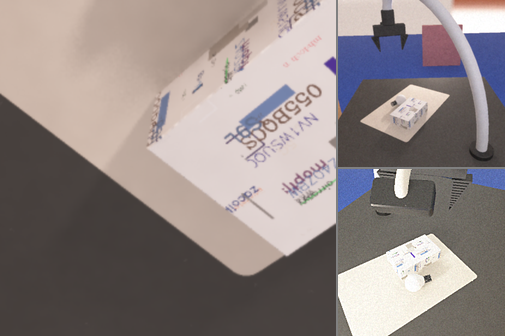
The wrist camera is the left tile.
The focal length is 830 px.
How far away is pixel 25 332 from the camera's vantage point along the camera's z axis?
608mm

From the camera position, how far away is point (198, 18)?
439 mm

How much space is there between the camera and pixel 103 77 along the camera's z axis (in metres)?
0.467

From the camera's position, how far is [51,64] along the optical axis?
18.29 inches
